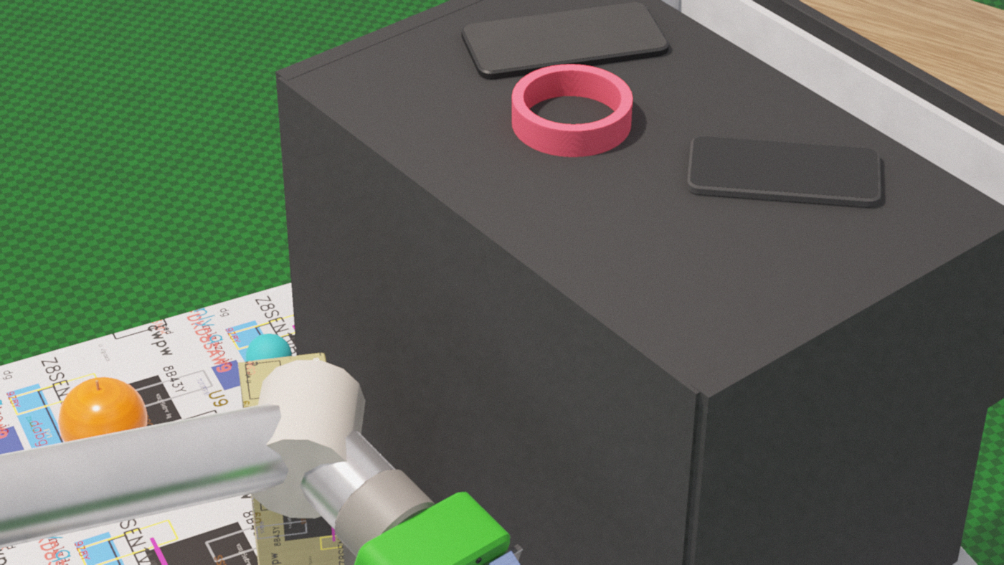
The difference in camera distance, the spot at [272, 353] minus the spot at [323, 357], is 26 centimetres.
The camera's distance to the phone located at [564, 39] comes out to 172 centimetres.
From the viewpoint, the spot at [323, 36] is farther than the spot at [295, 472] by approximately 223 centimetres.
